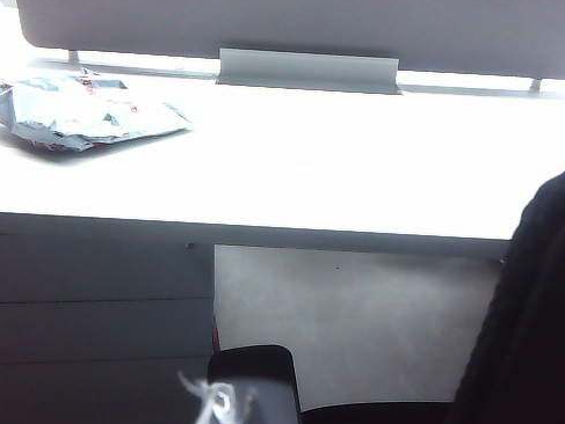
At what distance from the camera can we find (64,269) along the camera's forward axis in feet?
2.886

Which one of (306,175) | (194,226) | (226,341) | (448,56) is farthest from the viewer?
(226,341)

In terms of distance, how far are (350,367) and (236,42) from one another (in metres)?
0.960

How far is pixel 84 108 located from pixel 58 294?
340 millimetres

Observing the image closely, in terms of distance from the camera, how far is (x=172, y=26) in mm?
1143

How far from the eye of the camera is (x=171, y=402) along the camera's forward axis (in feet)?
3.377

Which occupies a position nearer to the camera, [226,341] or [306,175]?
[306,175]

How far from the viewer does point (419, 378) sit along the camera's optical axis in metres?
1.520

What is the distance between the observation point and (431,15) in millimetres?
1125

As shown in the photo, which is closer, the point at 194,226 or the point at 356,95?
the point at 194,226

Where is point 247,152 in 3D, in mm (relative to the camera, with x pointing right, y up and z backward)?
(-49, 84, -732)

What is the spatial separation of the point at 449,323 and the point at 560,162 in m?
1.085

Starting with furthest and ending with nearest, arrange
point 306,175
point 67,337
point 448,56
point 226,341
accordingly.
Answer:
point 226,341 > point 448,56 > point 67,337 > point 306,175

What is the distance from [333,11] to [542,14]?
449mm

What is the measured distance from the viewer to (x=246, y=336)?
1625mm

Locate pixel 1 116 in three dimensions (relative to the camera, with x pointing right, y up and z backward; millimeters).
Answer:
(-386, 132, -728)

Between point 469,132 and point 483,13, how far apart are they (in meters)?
0.408

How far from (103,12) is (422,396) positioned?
1.259 meters

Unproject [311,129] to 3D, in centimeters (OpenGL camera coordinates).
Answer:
(4.7, 13.5, -85.0)

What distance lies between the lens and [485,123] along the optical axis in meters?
0.930

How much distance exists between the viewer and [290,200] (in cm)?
59.8

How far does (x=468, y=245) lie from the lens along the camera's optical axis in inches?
21.36

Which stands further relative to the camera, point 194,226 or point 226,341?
point 226,341
